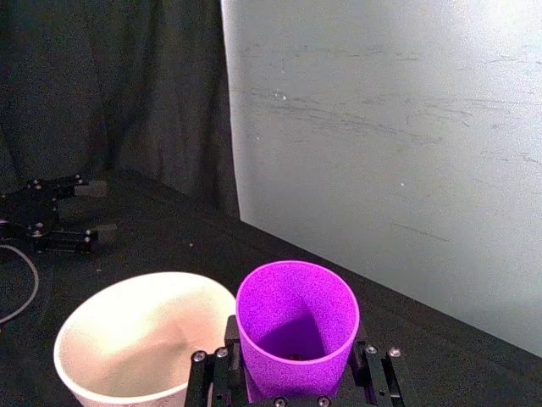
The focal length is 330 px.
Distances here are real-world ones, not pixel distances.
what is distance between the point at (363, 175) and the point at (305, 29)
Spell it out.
Three hundred fifty-five millimetres.
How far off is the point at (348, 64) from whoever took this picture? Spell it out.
Six hundred ninety-nine millimetres.
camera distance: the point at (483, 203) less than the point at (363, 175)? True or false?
True.
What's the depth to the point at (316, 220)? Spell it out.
Eight hundred seventy-eight millimetres.
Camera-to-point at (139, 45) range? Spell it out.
Seven hundred ninety-eight millimetres.
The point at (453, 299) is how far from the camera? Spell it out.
Six hundred ninety-three millimetres.
